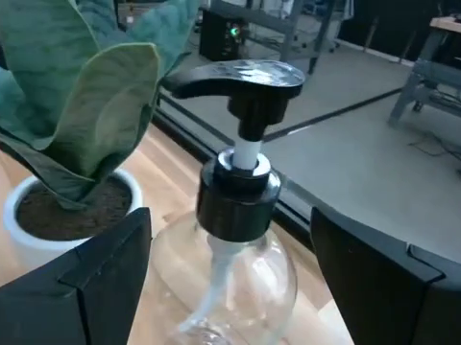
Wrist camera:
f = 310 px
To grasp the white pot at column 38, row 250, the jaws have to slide left.
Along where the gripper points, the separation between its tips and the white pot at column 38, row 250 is 6.8 cm.
